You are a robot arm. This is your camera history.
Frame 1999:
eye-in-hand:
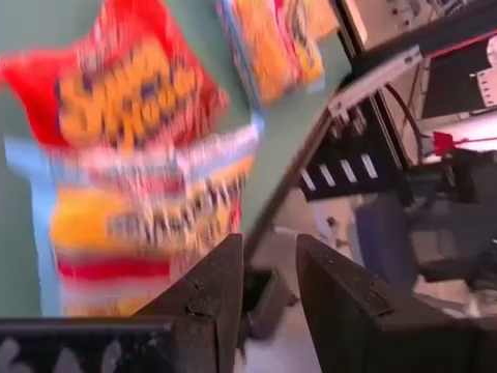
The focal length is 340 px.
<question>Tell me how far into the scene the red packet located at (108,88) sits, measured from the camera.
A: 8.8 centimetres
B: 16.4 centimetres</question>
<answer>B</answer>
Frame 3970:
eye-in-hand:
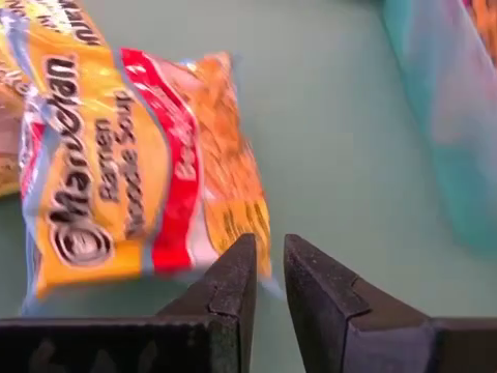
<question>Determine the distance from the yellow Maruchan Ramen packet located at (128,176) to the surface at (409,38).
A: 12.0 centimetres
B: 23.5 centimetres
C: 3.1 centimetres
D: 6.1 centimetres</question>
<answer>B</answer>
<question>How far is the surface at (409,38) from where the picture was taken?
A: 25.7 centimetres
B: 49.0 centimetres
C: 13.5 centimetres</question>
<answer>A</answer>
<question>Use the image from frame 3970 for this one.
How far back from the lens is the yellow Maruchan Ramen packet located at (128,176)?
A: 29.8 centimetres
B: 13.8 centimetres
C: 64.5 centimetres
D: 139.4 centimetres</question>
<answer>B</answer>
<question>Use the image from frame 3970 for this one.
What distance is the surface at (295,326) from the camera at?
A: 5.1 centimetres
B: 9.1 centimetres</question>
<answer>B</answer>
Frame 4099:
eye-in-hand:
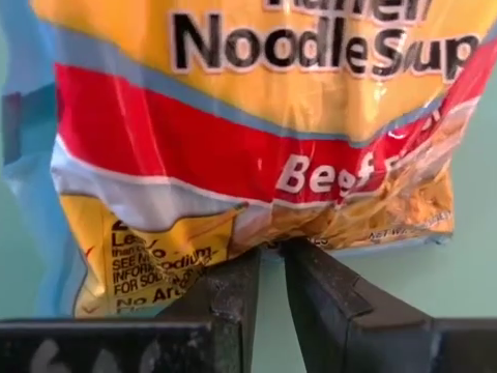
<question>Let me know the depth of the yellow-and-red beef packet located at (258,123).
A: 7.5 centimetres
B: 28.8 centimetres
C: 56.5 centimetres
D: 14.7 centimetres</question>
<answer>A</answer>
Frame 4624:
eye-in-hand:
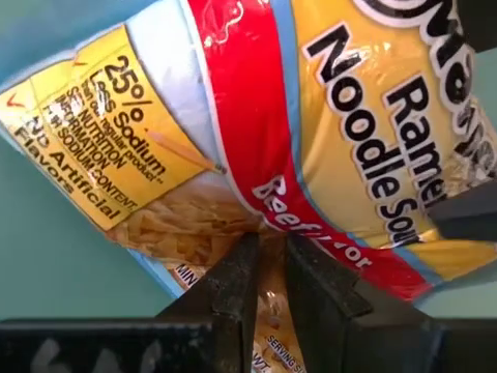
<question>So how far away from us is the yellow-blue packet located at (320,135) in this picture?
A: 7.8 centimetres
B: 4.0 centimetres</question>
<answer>A</answer>
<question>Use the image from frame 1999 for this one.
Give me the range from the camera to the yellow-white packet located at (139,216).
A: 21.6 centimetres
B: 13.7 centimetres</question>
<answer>B</answer>
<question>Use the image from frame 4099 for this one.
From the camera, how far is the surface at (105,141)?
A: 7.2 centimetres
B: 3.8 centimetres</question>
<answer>A</answer>
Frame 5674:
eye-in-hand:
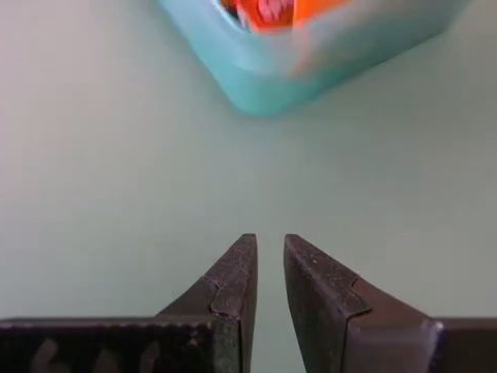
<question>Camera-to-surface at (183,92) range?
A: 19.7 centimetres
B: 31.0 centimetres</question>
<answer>A</answer>
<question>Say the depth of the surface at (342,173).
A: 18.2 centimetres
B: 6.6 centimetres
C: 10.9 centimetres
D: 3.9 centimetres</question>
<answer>A</answer>
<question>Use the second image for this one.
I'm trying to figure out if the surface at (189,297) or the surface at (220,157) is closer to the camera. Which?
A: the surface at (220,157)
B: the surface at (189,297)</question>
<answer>B</answer>
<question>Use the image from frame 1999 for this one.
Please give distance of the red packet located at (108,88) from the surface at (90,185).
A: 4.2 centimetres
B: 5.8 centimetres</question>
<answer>B</answer>
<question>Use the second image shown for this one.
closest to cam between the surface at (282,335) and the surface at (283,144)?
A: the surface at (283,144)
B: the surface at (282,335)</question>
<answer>B</answer>
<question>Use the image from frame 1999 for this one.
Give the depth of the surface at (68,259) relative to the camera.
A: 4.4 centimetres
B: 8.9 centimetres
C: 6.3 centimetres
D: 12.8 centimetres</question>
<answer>D</answer>
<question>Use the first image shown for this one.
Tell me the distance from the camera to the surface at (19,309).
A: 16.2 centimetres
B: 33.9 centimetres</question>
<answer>A</answer>
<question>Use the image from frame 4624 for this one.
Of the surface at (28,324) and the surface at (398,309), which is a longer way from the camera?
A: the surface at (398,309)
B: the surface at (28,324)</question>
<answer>A</answer>
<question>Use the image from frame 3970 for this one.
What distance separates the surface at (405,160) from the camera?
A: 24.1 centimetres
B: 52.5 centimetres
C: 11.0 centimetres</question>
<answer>A</answer>
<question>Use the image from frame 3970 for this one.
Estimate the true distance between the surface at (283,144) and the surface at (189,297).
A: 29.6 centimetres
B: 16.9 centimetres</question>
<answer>B</answer>
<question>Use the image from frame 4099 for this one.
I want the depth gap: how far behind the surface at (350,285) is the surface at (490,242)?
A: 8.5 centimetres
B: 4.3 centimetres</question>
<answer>B</answer>
